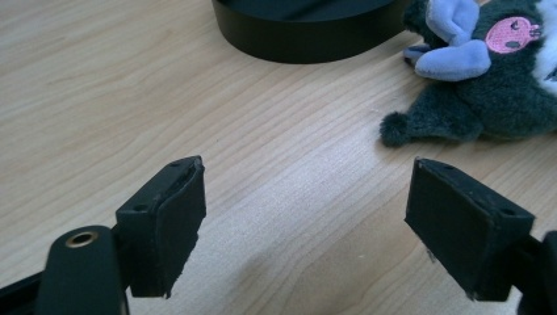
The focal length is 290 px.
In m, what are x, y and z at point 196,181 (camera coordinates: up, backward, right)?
(-0.008, -0.088, -0.025)

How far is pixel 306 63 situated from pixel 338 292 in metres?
0.143

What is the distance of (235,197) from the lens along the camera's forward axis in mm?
141

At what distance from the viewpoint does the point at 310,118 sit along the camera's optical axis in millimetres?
166

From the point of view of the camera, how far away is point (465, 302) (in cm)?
10.7

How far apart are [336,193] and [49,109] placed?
7.76 inches

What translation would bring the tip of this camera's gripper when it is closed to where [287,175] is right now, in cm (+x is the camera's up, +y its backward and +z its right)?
(-0.3, -3.4, -0.6)

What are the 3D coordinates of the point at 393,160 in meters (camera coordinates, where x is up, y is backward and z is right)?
(-0.002, -0.145, 0.060)

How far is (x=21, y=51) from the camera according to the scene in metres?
0.233

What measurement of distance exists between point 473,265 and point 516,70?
0.097 metres

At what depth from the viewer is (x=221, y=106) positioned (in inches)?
7.01

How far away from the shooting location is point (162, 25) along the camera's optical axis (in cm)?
23.9

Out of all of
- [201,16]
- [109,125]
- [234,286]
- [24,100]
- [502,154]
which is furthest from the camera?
[201,16]

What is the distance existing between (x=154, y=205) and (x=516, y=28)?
162mm

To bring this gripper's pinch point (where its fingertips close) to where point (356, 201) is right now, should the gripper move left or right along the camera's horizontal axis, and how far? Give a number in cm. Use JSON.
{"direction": "right", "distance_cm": 2.7}

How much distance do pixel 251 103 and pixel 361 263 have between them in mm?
111

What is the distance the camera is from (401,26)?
0.201 m

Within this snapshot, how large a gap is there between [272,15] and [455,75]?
0.495ft

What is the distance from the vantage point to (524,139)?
14.6cm

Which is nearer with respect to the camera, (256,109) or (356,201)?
(356,201)

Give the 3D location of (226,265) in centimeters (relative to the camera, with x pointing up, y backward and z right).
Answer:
(-4.7, -12.3, -2.2)

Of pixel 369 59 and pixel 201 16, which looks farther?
pixel 201 16

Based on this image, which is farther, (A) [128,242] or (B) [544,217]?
(B) [544,217]

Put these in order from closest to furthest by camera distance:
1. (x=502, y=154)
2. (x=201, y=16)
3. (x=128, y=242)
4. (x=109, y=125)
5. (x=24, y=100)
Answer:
(x=128, y=242)
(x=502, y=154)
(x=109, y=125)
(x=24, y=100)
(x=201, y=16)

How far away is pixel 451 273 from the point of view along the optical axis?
7.6 centimetres

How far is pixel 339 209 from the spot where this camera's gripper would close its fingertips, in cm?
3.3

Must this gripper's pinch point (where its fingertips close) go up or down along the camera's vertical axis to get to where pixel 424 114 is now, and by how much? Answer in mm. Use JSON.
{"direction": "up", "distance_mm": 27}
